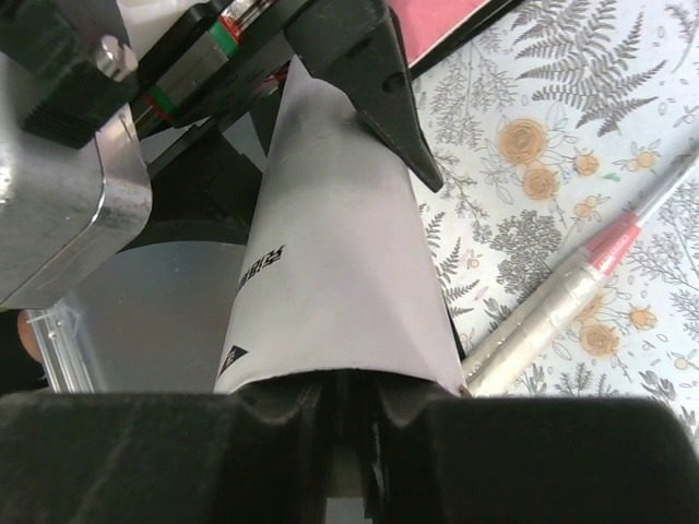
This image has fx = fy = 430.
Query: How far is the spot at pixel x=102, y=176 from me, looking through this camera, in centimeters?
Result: Roughly 7.0 cm from the viewpoint.
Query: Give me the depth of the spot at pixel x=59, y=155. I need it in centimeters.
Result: Estimated at 6.4 cm.
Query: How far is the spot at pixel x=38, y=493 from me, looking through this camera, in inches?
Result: That's 1.2 in.
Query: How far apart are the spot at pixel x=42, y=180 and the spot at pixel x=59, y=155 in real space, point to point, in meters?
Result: Best guess: 0.005 m.
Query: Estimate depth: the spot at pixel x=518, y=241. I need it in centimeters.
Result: Around 39.0 cm.
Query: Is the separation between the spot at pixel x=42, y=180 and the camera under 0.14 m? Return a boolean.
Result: True
